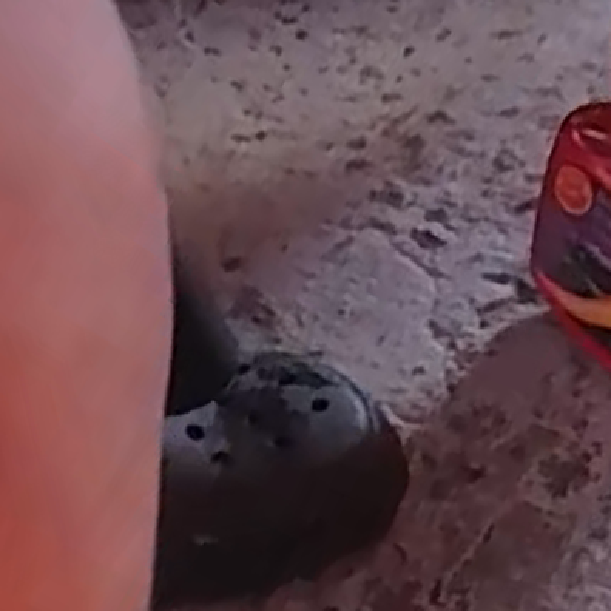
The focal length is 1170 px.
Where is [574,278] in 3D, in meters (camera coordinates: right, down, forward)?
(0.122, -0.012, 0.521)

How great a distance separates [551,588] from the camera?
18.49 inches

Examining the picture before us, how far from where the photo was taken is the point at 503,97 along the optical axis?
74.1 cm

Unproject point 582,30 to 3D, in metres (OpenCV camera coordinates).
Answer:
(0.181, -0.179, 0.763)

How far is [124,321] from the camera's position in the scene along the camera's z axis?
16.9cm

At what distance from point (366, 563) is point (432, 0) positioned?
16.80 inches

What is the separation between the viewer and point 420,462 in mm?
519

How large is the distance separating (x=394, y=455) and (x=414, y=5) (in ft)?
1.368

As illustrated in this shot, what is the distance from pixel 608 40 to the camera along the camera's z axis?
723mm

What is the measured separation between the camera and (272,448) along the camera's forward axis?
1.473ft

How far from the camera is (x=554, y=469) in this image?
1.666ft

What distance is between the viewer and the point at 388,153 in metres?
0.699

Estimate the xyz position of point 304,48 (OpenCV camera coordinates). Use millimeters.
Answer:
(1, -170, 799)

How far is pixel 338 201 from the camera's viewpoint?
67.3 centimetres
